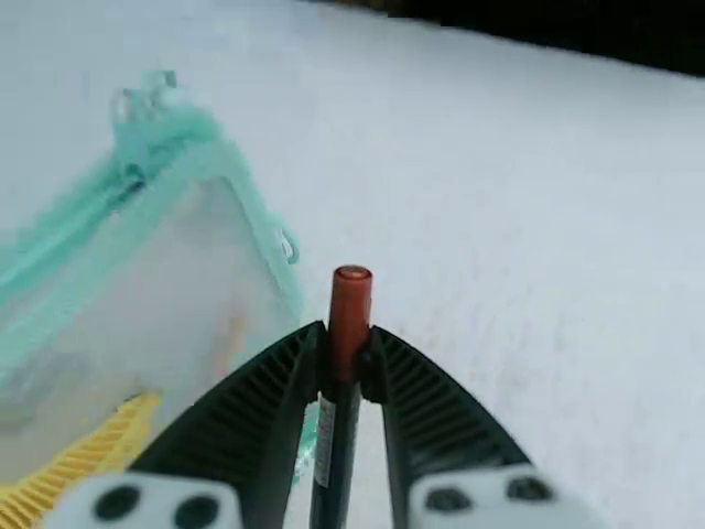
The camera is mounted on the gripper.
Of the pair the spot at pixel [221, 87] and the pen at pixel [349, 314], the one farther out is the spot at pixel [221, 87].
distance from the pen at pixel [349, 314] to the spot at pixel [538, 239] is roughly 23 centimetres
Going straight from the spot at pixel [641, 247] to the spot at pixel [221, 87] covers 33 centimetres.
The distance between the lens and the spot at pixel [538, 239] is 33 centimetres.
From the look of it, the spot at pixel [502, 88] is 37 centimetres from the camera.
Between the spot at pixel [47, 172] and the spot at pixel [641, 247], the object deeper in the scene is the spot at pixel [47, 172].
